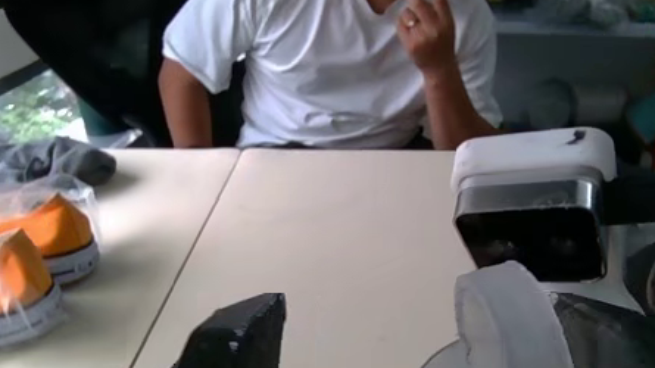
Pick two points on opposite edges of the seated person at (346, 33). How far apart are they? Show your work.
Real size ~ 56.6 cm
Endpoints: (165, 33), (495, 33)
Size in pixels = 495 - 165 = 330 px
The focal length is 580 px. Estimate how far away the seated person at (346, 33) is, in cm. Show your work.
Depth = focal length * real size / size in pixels = 580 * 56.6 / 330 = 99.5 cm
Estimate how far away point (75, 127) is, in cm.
123.4
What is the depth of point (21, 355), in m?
0.423
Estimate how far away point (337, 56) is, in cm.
96.3
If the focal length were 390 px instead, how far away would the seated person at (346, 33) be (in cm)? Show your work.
Depth = focal length * real size / size in pixels = 390 * 56.6 / 330 = 66.9 cm
